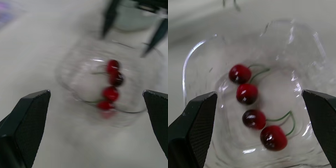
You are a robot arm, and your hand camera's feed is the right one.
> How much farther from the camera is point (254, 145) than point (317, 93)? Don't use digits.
nine centimetres
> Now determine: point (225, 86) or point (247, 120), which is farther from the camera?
point (225, 86)
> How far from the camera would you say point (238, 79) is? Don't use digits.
nineteen centimetres
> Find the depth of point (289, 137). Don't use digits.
eighteen centimetres
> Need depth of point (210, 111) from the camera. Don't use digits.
nine centimetres
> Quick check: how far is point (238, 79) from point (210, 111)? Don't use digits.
eleven centimetres
